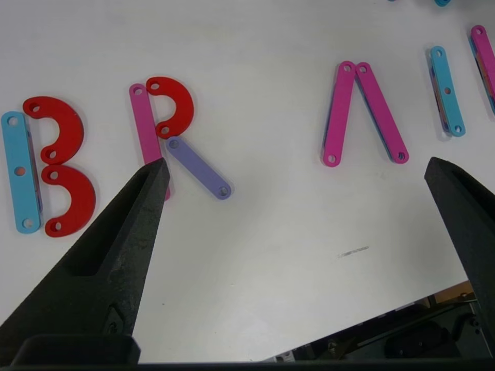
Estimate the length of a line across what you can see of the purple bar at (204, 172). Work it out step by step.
Actual size ≈ 8.9 cm
Edges: (169, 139), (229, 197)
Size in the image = √((229 - 169)² + (197 - 139)²) = 83 px
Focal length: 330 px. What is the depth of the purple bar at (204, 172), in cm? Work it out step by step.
Distance = focal length · actual size / size in the image = 330 · 8.9 / 83 = 35.4 cm
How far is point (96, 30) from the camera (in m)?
0.363
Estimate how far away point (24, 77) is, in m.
0.342
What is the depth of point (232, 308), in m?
0.338
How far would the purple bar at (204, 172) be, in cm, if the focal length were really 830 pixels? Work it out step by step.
Distance = focal length · actual size / size in the image = 830 · 8.9 / 83 = 89.0 cm
